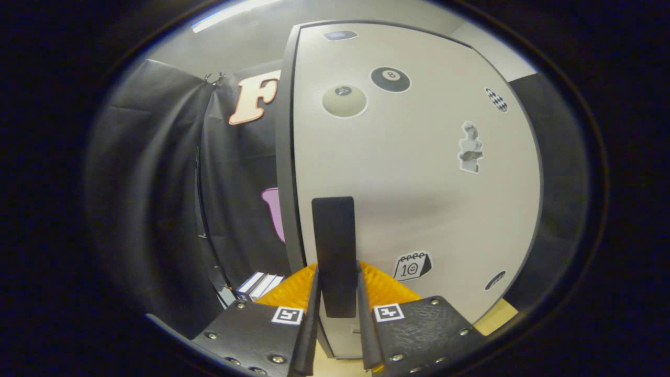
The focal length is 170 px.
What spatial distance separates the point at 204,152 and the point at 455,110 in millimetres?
933

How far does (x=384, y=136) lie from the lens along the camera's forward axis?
0.141 meters

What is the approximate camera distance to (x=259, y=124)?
608mm

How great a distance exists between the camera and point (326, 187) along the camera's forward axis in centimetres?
14.5

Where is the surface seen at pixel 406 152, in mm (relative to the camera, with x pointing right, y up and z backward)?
(61, 44, -141)

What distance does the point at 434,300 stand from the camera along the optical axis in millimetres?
61

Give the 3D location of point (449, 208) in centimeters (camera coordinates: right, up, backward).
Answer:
(10.8, -1.4, -14.2)

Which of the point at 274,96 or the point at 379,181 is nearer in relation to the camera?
the point at 379,181

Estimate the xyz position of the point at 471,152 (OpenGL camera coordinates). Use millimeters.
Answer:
(143, 53, -138)

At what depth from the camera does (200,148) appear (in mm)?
616

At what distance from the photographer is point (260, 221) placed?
2.192ft

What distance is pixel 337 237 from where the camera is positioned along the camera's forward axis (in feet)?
0.420

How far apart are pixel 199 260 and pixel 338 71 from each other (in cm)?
99.3

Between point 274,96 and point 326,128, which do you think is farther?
point 274,96

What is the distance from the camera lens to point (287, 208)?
0.147m

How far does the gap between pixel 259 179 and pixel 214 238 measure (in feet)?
1.428

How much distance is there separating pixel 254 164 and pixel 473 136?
708 millimetres

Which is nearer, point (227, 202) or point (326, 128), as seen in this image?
point (326, 128)

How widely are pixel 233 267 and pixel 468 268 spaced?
3.084 feet

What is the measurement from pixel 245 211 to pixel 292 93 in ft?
2.181

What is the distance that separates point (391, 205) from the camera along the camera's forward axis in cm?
14.6
